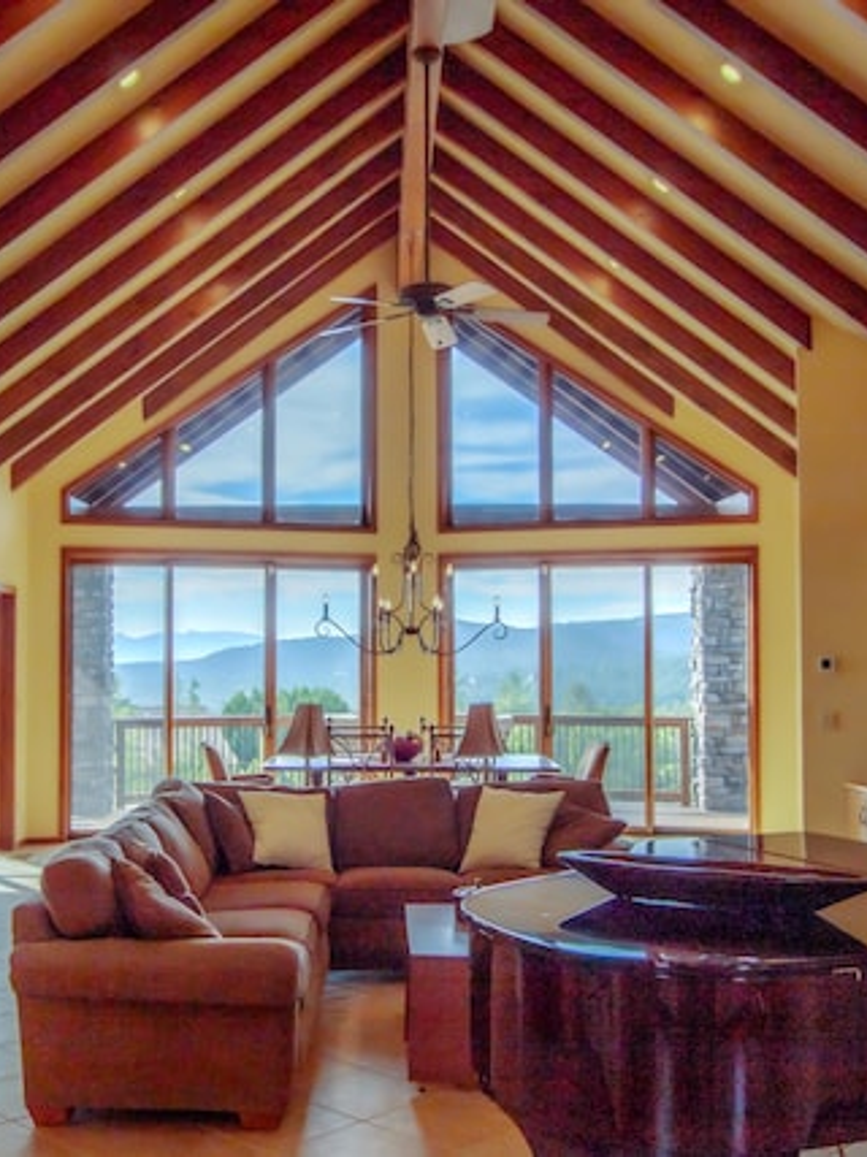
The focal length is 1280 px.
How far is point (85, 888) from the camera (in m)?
4.32
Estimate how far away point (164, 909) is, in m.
4.33
